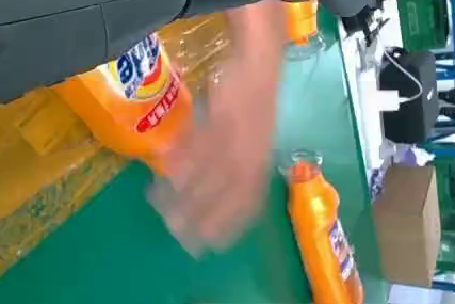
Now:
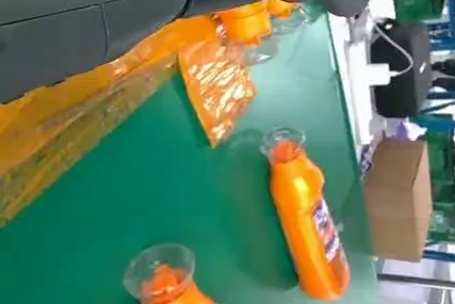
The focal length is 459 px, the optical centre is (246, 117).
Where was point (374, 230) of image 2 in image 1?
[384, 254]
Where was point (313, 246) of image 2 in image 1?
[329, 265]
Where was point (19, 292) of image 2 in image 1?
[65, 293]
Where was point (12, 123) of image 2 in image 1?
[64, 134]
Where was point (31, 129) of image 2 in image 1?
[80, 141]
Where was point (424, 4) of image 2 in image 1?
[429, 34]
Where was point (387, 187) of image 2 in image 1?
[397, 210]
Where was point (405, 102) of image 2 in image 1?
[414, 128]
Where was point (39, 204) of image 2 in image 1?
[85, 211]
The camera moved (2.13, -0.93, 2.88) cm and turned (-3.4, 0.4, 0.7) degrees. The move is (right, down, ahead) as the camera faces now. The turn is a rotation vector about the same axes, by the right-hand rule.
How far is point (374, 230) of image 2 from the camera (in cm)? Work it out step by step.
In image 1: (384, 254)
Lens distortion: small
Without the rotation = (384, 254) rotated by (3.4, -0.4, -0.7) degrees = (380, 223)
Parallax in y = 223 - 230 = -7 px, too small to triangulate
Depth ≈ 93.9 cm
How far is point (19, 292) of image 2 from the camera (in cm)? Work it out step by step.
In image 1: (65, 293)
Lens distortion: small
Without the rotation = (65, 293) rotated by (3.4, -0.4, -0.7) degrees = (67, 265)
Parallax in x = 67 - 19 = 48 px
Pixels from centre = 67 - 246 = -179 px
Depth = (focal length * move right - pixels from centre * move ahead) / parallax = (459 * 2.13 - (-179) * 2.88) / 48 = (977.67 - (-515.52)) / 48 = 1493.19 / 48 = 31.1 cm
